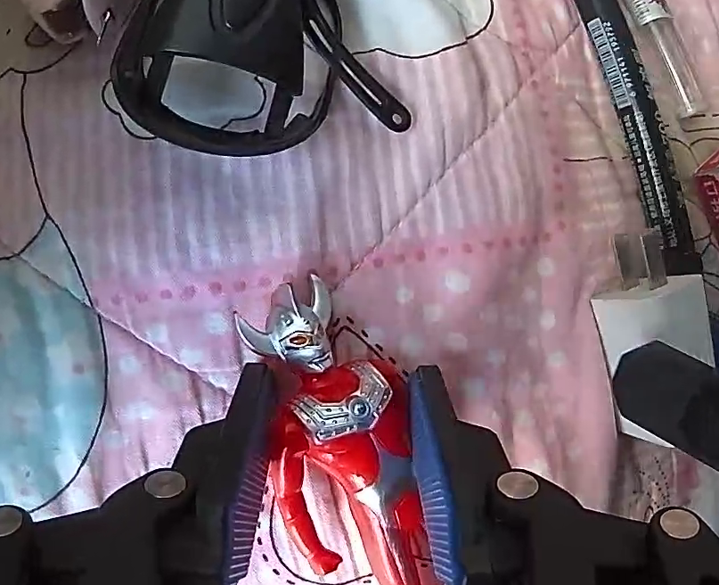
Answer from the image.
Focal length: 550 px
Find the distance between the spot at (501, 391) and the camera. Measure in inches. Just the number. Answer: 5.4
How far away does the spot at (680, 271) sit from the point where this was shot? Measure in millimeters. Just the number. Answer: 147
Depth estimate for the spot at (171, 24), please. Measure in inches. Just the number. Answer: 4.0
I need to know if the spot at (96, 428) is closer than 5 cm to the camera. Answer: no
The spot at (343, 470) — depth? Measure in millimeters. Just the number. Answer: 115
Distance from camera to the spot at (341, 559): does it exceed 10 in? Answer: no
